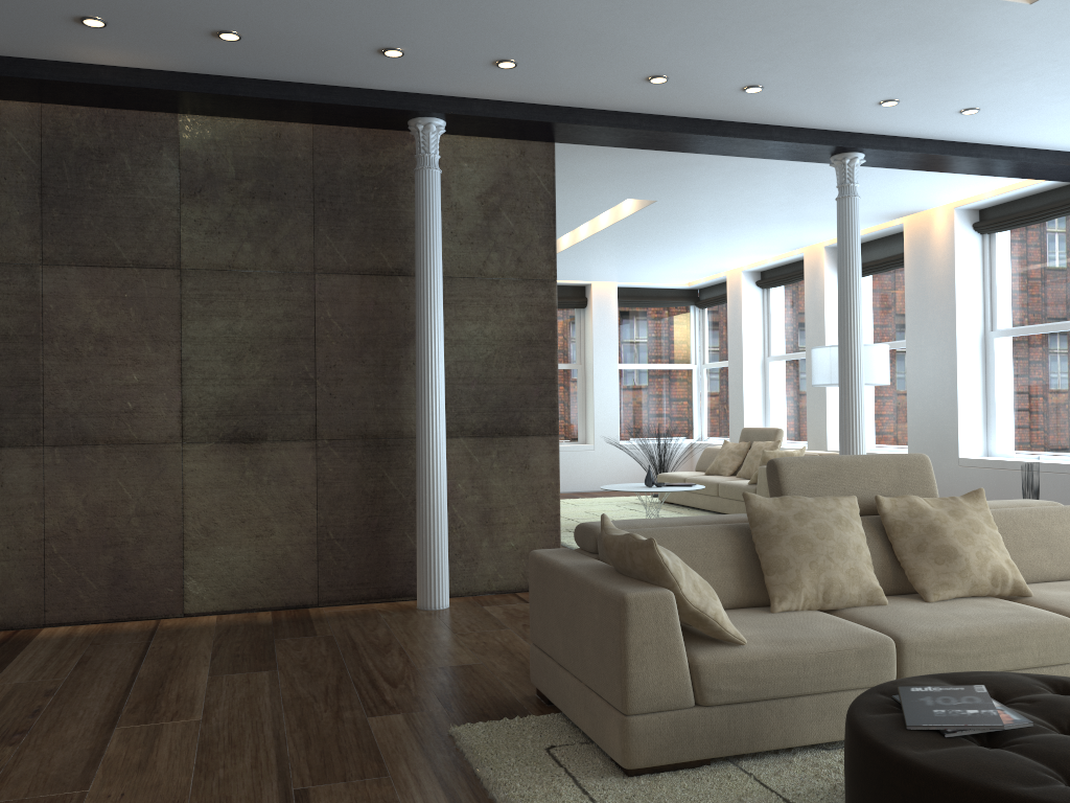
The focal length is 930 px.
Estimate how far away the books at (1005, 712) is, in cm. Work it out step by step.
Endpoints: (893, 697), (1032, 726)
Real size ≈ 36.4 cm
Size in the image = √((1032 - 893)² + (726 - 697)²) = 142 px
Distance from the camera = focal length · real size / size in the image = 930 · 36.4 / 142 = 238.4 cm
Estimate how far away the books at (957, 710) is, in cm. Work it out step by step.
Endpoints: (902, 707), (995, 707)
Real size ≈ 24.0 cm
Size in the image = 995 - 902 = 93 px
Distance from the camera = focal length · real size / size in the image = 930 · 24.0 / 93 = 240.0 cm
